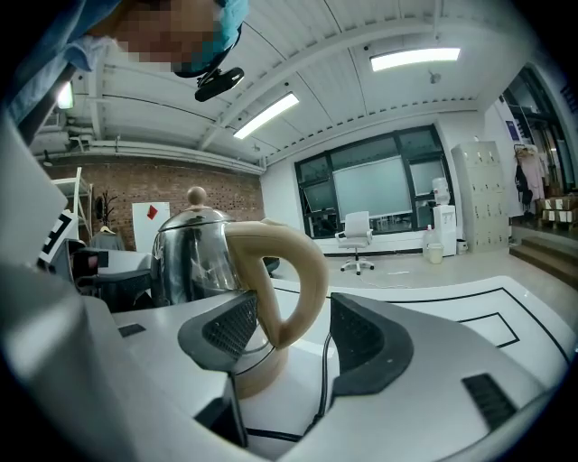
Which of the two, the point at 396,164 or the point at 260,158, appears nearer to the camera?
the point at 396,164

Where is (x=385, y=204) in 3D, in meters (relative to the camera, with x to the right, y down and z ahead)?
(4.011, -0.682, 4.843)

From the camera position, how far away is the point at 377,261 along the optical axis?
414.3 cm

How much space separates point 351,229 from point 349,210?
5.695 ft

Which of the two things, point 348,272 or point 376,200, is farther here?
point 376,200

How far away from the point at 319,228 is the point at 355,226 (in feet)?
8.417

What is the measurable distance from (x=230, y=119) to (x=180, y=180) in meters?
2.839

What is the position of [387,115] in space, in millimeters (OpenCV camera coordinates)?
(3841, -3998, 3681)

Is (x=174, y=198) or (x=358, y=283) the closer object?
(x=358, y=283)

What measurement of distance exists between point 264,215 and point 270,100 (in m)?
5.487

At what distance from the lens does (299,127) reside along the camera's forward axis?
484.0 centimetres

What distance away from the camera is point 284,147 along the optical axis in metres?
6.279

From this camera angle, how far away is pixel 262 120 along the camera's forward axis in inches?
129.62

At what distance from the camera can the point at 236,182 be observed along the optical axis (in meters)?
6.343

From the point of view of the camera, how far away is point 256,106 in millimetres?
3418

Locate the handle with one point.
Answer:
[294, 272]

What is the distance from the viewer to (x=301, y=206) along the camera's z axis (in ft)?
22.222

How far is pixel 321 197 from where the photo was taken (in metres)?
6.399
